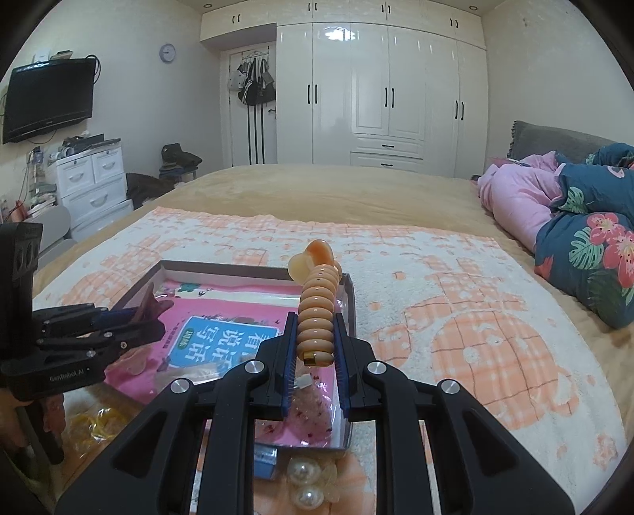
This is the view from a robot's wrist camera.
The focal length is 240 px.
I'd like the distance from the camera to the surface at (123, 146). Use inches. About 55.2 in.
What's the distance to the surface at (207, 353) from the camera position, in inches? About 9.3 in.
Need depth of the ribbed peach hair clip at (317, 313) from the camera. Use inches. About 4.4 in.
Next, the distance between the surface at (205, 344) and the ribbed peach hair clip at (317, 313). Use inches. About 7.8 in.
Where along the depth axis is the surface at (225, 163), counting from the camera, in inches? About 123.3 in.
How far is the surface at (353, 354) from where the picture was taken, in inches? About 3.4 in.
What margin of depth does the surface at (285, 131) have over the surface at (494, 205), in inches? About 67.1 in.
